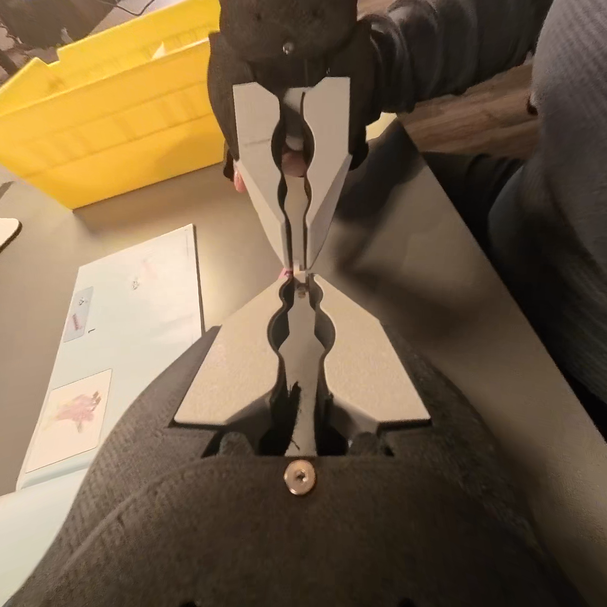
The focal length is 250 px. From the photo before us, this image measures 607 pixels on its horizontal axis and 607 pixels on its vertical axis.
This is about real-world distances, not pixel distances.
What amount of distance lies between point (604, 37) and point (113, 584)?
0.25 metres

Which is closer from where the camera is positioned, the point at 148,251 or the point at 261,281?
the point at 261,281

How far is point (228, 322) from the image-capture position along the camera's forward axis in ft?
0.32

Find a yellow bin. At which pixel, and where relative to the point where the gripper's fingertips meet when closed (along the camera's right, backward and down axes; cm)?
(115, 115), offset (-18.3, -9.5, -16.8)

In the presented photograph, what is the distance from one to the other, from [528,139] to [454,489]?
164.7 cm

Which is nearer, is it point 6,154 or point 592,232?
point 592,232

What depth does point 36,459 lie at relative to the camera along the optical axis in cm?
16.7

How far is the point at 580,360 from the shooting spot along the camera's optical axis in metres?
0.17

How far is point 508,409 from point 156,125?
0.37 metres

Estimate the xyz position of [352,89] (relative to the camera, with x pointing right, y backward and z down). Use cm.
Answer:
(2.6, -13.6, -11.4)

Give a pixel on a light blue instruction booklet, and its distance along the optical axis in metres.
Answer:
(131,295), 0.227 metres

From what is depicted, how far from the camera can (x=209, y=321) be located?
197 millimetres

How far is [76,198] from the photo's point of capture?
1.021ft

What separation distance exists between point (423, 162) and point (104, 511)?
0.969 feet

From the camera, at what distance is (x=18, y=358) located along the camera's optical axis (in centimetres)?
21.7

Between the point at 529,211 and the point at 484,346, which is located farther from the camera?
the point at 529,211

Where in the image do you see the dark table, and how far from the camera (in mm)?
(427, 295), 172 mm

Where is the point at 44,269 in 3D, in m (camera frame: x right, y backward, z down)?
(-0.280, -0.275, -0.036)

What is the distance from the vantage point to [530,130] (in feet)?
3.81

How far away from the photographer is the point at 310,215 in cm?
13.6
